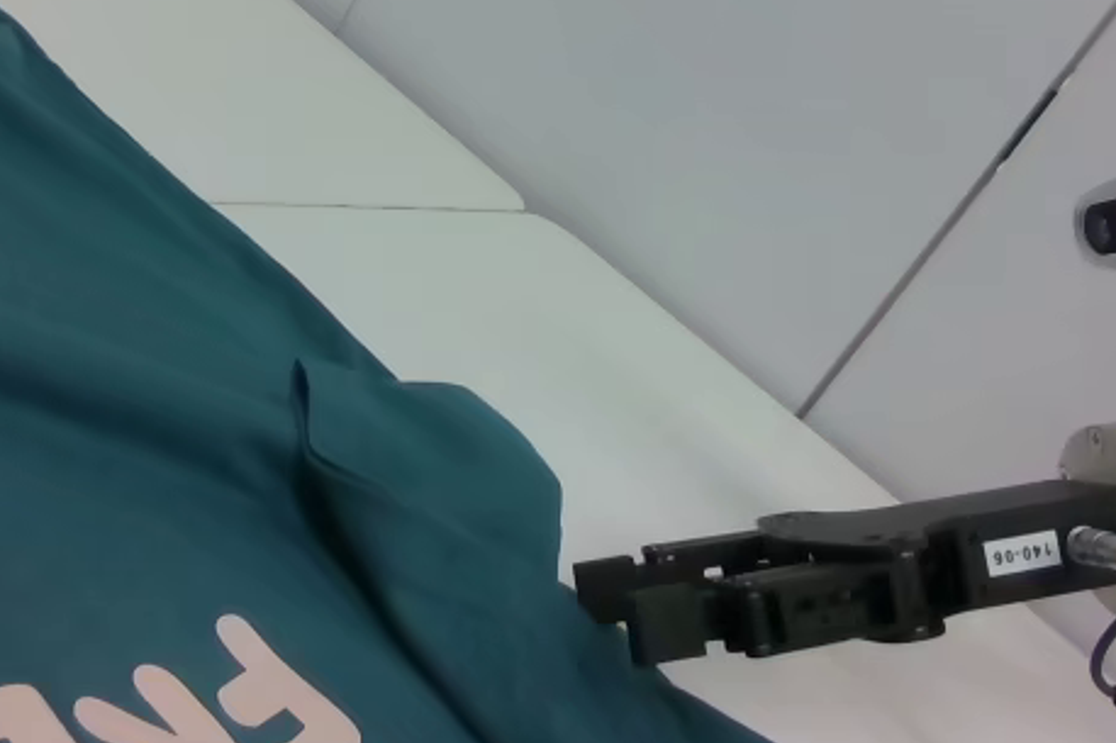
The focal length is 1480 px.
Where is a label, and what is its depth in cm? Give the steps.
Pixel: (1019, 554)
Opposite edges: (985, 560), (1059, 547)
Apparent size = sqrt((1059 - 985)^2 + (560 - 547)^2) = 75 px
Actual size ≈ 2.1 cm
Distance = focal length * actual size / apparent size = 1480 * 2.1 / 75 = 41.4 cm
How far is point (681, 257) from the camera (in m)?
0.85
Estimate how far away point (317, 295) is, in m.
0.59
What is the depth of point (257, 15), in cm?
89.9
